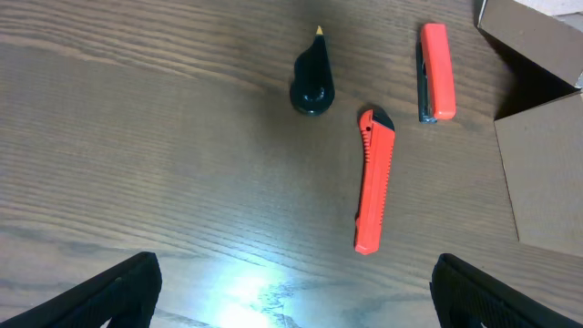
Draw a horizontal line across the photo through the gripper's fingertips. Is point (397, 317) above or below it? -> Below.
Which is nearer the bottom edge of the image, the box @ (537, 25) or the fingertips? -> The fingertips.
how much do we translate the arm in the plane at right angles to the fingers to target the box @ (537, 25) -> Right: 8 in / up: 3 in.
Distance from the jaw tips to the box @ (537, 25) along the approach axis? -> Approx. 8 in.
